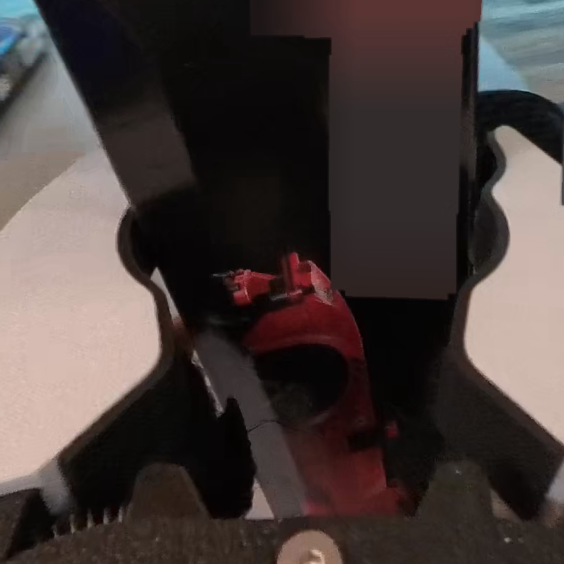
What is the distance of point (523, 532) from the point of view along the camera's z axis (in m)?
0.056

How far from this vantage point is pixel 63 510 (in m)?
0.071

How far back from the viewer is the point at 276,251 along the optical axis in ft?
0.340

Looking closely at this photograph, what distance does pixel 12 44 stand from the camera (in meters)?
0.612

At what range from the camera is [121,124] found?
0.085m

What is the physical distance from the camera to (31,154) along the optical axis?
1.717 ft
